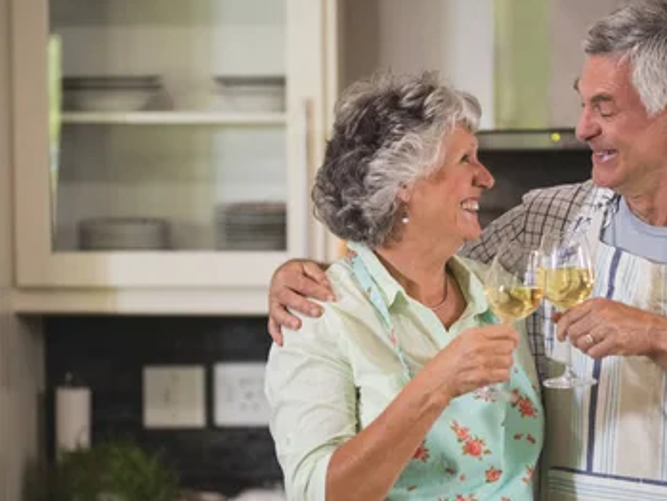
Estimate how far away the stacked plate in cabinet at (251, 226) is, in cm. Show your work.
Opposite edges: (216, 227), (287, 227)
Actual size ≈ 16.2 cm
Size in pixels = 287 - 216 = 71 px
Focal length ≈ 1730 px
Distance = focal length * actual size / size in pixels = 1730 * 16.2 / 71 = 394.7 cm
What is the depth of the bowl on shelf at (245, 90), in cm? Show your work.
Opposite edges: (214, 91), (285, 92)
Actual size ≈ 16.3 cm
Size in pixels = sqrt((285 - 214)^2 + (92 - 91)^2) = 71 px
Distance = focal length * actual size / size in pixels = 1730 * 16.3 / 71 = 397.2 cm
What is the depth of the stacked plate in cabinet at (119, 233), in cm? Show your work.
Opposite edges: (77, 234), (171, 233)
Actual size ≈ 21.7 cm
Size in pixels = sqrt((171 - 77)^2 + (234 - 233)^2) = 94 px
Distance = focal length * actual size / size in pixels = 1730 * 21.7 / 94 = 399.4 cm
